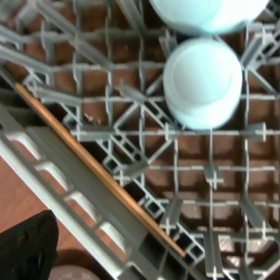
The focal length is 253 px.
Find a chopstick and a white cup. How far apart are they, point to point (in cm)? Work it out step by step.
Chopstick: at (95, 168), depth ≈ 27.4 cm
White cup: at (201, 81), depth ≈ 18.0 cm
Difference in the image plane ≈ 12.7 cm
Depth difference = 27.4 - 18.0 = 9.4 cm
Total distance = √(difference in the image plane² + depth difference²) = √(12.7² + 9.4²) = 15.8 cm
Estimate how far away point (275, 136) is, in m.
0.279
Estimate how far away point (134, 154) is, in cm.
28.3
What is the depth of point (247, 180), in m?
0.271
